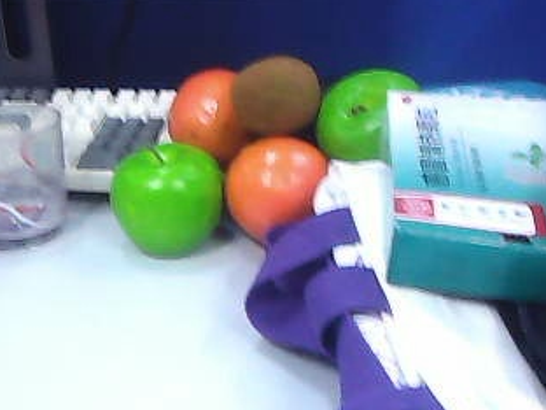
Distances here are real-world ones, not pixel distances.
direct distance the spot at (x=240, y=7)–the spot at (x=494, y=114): 30.9 cm
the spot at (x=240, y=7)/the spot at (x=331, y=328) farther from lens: the spot at (x=240, y=7)
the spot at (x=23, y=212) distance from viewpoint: 55.9 cm
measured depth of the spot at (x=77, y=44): 75.6 cm
